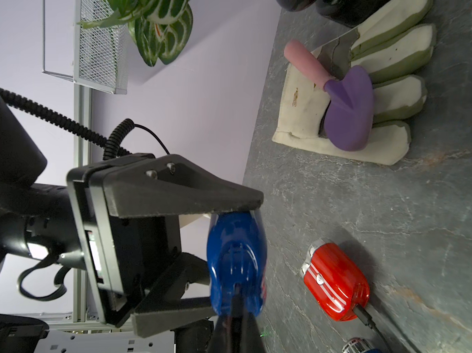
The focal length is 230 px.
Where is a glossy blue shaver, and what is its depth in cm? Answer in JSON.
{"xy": [236, 253], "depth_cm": 11.6}
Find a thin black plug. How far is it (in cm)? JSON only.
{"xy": [236, 310], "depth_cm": 9.8}
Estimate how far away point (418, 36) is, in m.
0.18
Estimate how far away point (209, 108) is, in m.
0.55
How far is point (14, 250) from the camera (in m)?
0.16
